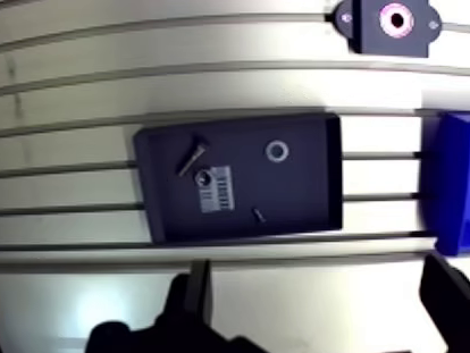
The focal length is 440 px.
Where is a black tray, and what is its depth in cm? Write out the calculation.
Pixel: (313, 199)
Opposite edges: (141, 189), (341, 168)
Span in the image = √((341 − 141)² + (189 − 168)²) = 201 px
True span ≈ 20.9 cm
Distance from the camera = focal length × true span / span in the image = 440 × 20.9 / 201 = 45.8 cm
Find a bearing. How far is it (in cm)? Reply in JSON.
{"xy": [277, 149], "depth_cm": 45.4}
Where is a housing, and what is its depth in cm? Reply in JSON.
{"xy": [377, 25], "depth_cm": 38.4}
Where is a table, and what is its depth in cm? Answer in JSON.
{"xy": [47, 84], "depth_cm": 43.3}
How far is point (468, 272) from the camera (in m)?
0.517
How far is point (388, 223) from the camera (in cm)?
49.7
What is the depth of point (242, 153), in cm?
45.6
